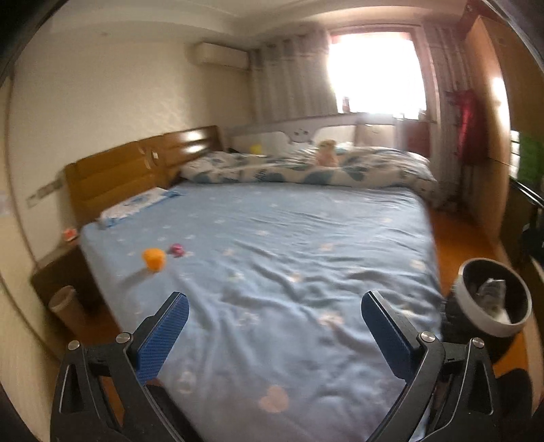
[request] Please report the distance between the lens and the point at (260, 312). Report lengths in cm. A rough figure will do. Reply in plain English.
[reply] From where the picture was taken, the point at (260, 312) is about 36 cm away.
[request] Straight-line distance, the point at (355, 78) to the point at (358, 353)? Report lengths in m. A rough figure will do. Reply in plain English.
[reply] Measured in 3D, the distance from the point at (355, 78) to the point at (358, 353) is 2.81 m.
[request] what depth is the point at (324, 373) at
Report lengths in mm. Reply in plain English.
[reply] The point at (324, 373) lies at roughly 227 mm from the camera.
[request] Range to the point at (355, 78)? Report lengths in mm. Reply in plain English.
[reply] In camera coordinates, the point at (355, 78) has a depth of 1935 mm.
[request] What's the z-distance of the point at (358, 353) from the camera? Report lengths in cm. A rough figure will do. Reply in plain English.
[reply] The distance from the camera to the point at (358, 353) is 24 cm.
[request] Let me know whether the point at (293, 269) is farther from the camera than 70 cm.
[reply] nope
